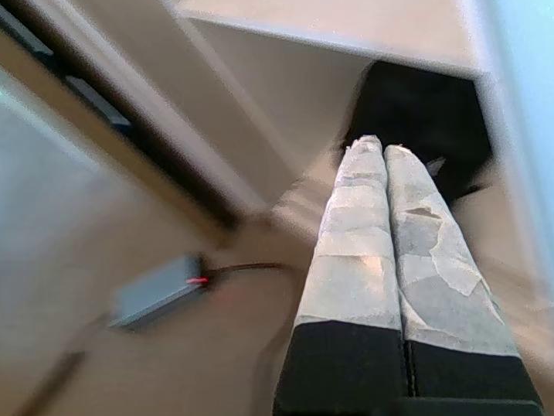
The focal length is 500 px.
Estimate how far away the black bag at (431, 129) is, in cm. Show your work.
Physical span ≈ 29.5 cm
Edge pixels: (355, 98), (492, 155)
Span in pixels = sqrt((492 - 355)^2 + (155 - 98)^2) = 148 px
Depth = focal length * physical span / span in pixels = 500 * 29.5 / 148 = 99.7 cm
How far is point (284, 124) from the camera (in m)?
1.029
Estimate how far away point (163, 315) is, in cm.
115.7
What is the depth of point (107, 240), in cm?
143.1
